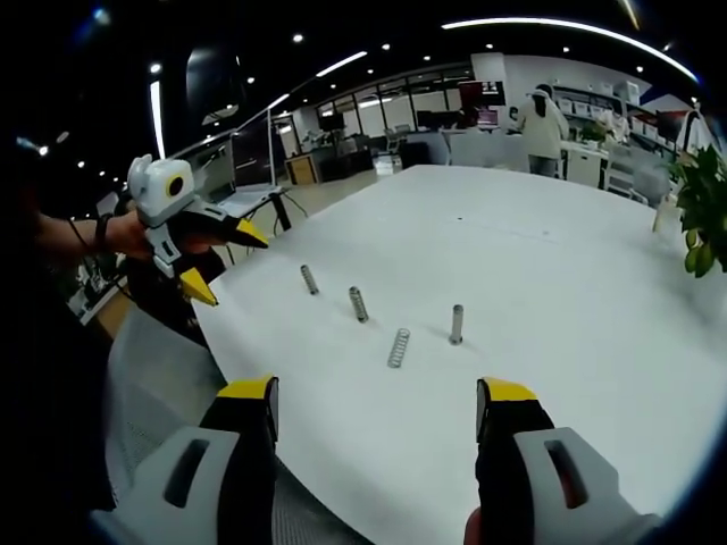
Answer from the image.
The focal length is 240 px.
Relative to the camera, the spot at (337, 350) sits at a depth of thirty-one centimetres.
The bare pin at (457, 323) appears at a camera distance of twenty-six centimetres.
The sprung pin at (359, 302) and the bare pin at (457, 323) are thirteen centimetres apart.
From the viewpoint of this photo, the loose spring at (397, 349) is twenty-nine centimetres away.
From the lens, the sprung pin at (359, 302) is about thirty-three centimetres away.
